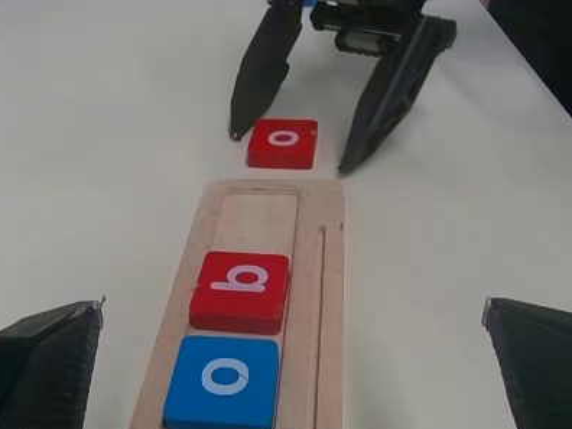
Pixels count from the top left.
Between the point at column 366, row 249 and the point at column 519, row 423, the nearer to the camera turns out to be the point at column 519, row 423.
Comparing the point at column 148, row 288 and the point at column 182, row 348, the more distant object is the point at column 148, row 288.
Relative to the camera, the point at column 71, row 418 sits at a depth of 83 millimeters.
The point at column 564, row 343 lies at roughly 82 millimeters from the camera.
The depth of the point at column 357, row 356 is 186 millimeters.
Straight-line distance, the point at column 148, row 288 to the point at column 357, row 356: 83 millimeters.
